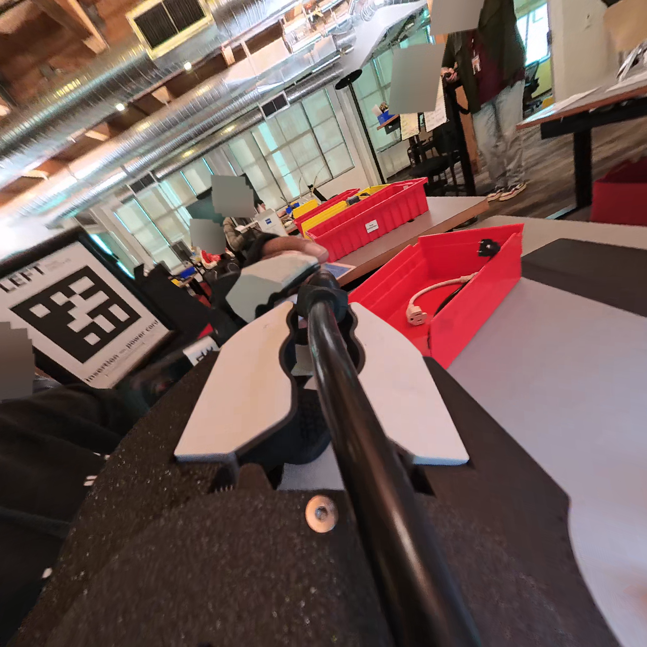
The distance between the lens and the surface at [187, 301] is 1.20 m.
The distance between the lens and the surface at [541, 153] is 3.42 m.
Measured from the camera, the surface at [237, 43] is 3.76 m away.
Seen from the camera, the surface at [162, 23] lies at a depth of 2.47 m.
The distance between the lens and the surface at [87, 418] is 0.32 m.
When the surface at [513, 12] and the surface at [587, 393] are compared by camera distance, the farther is the surface at [513, 12].
